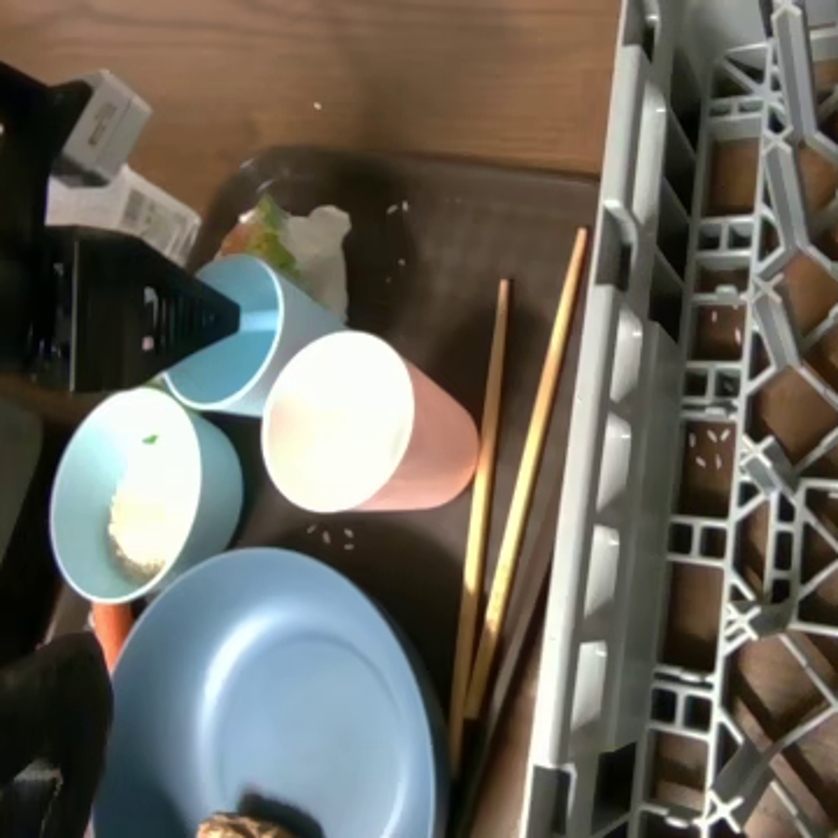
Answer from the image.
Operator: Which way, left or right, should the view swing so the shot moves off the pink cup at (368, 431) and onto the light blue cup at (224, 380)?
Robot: left
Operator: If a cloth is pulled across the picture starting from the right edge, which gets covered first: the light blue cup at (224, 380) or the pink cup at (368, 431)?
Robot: the pink cup
